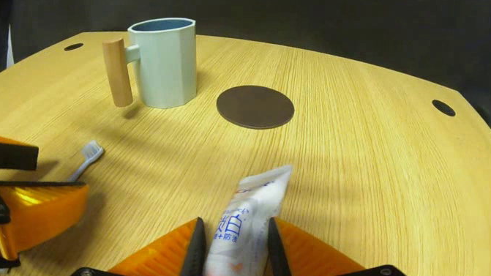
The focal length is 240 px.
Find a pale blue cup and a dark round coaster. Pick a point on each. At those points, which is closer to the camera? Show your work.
Pale blue cup: at (162, 61), depth ≈ 21.6 cm
Dark round coaster: at (255, 107), depth ≈ 26.3 cm
Compare the depths: 21.6 < 26.3
Answer: pale blue cup
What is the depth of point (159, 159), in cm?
19.3
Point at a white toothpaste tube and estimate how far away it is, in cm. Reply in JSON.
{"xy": [237, 255], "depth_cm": 10.7}
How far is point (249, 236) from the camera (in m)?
0.122
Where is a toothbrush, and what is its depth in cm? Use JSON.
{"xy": [89, 154], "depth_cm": 18.6}
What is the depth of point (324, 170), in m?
0.188
